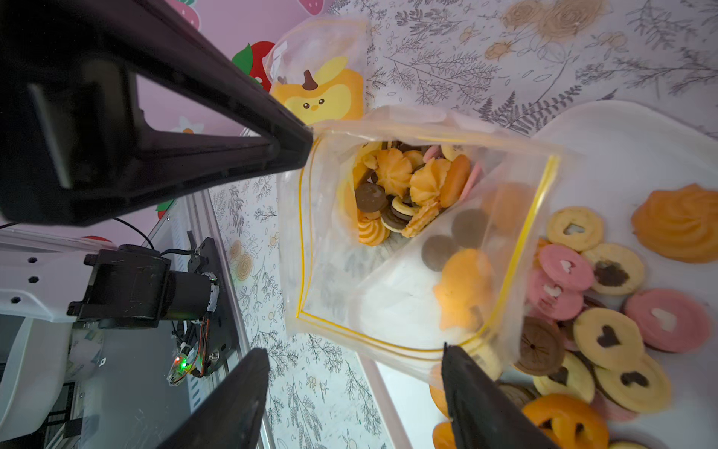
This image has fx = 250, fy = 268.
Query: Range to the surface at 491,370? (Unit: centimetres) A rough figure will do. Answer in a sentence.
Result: The distance from the camera to the surface at 491,370 is 17 centimetres.
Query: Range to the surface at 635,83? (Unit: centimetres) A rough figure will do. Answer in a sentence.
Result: The distance from the camera to the surface at 635,83 is 19 centimetres.
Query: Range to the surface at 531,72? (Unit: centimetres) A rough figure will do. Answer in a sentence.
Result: The distance from the camera to the surface at 531,72 is 23 centimetres.
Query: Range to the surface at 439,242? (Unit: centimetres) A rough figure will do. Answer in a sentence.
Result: The distance from the camera to the surface at 439,242 is 22 centimetres.
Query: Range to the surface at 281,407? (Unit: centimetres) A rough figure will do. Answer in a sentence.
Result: The distance from the camera to the surface at 281,407 is 28 centimetres.
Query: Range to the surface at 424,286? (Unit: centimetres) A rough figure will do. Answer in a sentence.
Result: The distance from the camera to the surface at 424,286 is 22 centimetres.
